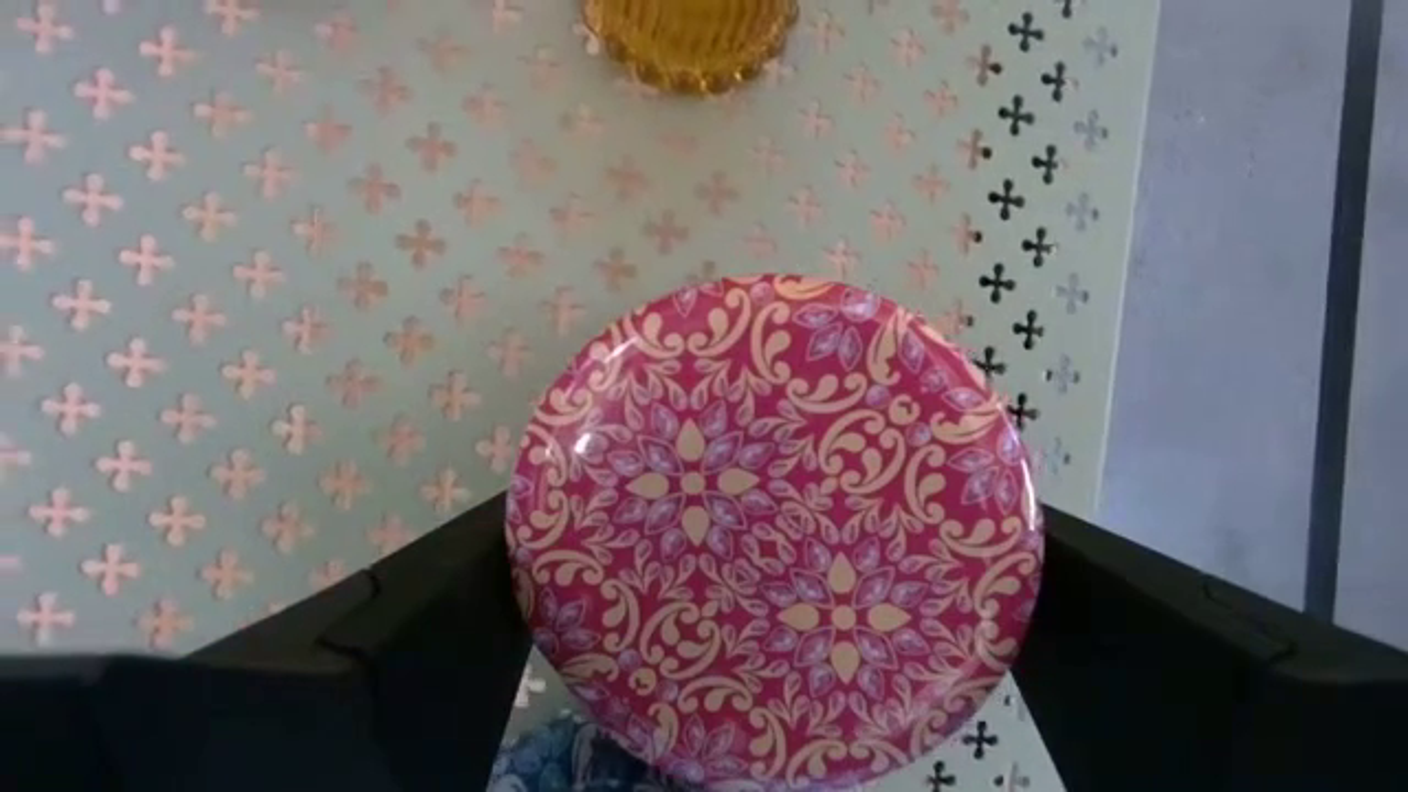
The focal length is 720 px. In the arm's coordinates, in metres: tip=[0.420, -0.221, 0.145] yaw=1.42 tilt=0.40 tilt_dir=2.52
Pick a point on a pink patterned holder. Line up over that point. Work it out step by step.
Pink patterned holder: at (775, 524)
Spot straight below the gripper: (769, 514)
Offset right in the image ≈ -0.009 m
Offset up in the image ≈ 0.004 m
Image right, in the arm's axes = (cos(yaw), sin(yaw)) = (cos(1.42), sin(1.42)) = (0.150, 0.989)
Image up, in the arm's axes = (-sin(yaw), cos(yaw)) = (-0.989, 0.150)
Move = offset right × image right + offset up × image up = -0.009 × (0.150, 0.989) + 0.004 × (-0.989, 0.150) = (-0.005, -0.008) m
Goal = tip + move = (0.420, -0.221) + (-0.005, -0.008) = (0.415, -0.229) m
Distance to move = √((-0.005)² + (-0.008)²) = 0.009 m
Lined up before the move (within 0.02 m)? 0.009 < 0.02, so yes
